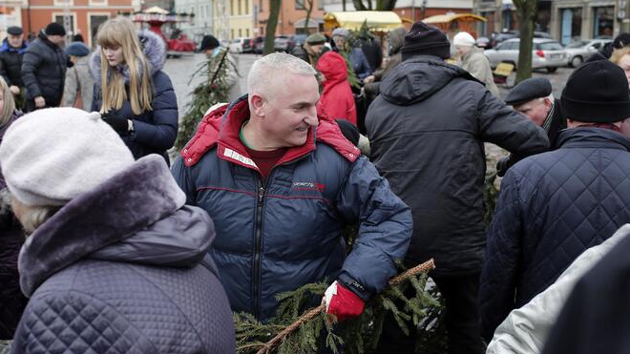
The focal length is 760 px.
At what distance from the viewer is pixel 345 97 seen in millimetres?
7252

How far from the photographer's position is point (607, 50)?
803 cm

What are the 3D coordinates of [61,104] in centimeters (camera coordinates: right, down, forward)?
(-319, -91, 953)

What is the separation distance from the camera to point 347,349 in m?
3.43

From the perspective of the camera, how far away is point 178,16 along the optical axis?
2631 inches

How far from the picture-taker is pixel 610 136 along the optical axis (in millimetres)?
3081

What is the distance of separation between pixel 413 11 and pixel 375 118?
187 feet

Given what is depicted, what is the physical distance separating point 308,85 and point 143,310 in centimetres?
155

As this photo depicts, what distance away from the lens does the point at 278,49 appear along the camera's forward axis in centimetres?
815

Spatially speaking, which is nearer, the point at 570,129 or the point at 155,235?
the point at 155,235

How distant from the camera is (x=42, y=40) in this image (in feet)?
31.1

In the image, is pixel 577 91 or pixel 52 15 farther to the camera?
pixel 52 15

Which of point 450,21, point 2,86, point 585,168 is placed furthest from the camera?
point 450,21

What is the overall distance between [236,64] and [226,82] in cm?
38

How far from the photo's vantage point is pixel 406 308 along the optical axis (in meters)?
3.20

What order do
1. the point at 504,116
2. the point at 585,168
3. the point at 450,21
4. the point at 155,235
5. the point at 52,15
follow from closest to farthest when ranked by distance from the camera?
the point at 155,235
the point at 585,168
the point at 504,116
the point at 450,21
the point at 52,15

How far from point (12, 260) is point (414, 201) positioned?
89.9 inches

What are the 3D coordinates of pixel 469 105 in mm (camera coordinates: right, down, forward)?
(792, -368, 3933)

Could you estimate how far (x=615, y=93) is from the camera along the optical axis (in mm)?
3159

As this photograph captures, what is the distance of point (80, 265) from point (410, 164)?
2465mm

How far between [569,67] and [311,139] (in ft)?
116

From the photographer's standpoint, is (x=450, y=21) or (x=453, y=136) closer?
(x=453, y=136)

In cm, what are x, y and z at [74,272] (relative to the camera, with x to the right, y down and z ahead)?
(-57, 23, 179)
